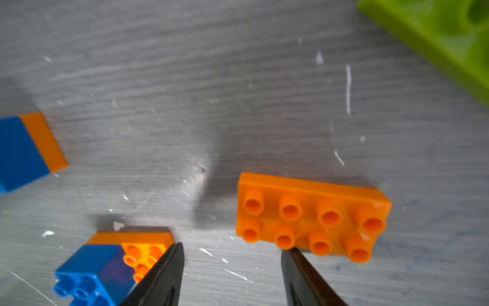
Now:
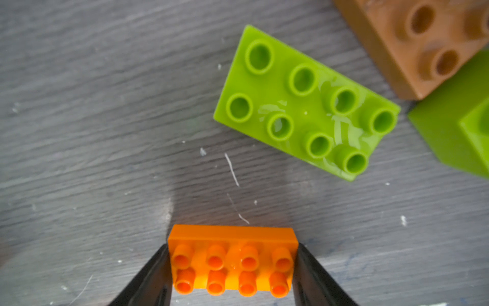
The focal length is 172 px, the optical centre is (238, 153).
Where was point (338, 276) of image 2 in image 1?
[429, 254]
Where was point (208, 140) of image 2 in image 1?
[332, 43]
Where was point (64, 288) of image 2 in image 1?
[125, 197]
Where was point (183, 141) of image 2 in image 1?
[300, 41]
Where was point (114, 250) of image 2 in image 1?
[182, 167]
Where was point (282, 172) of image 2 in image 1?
[414, 103]
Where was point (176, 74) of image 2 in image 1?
out of view
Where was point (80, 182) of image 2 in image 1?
[167, 80]
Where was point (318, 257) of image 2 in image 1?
[414, 226]
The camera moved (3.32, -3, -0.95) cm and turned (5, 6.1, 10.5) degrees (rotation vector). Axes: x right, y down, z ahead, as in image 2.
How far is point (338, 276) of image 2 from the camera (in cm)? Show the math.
Same point in image 1: (429, 254)
Lens distortion: small, but non-square pixels can throw off triangulation
Depth by eye ≈ 9.8 cm
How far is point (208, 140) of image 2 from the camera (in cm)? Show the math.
Same point in image 1: (332, 43)
Lens distortion: small, but non-square pixels can throw off triangulation
Depth by eye ≈ 7.6 cm
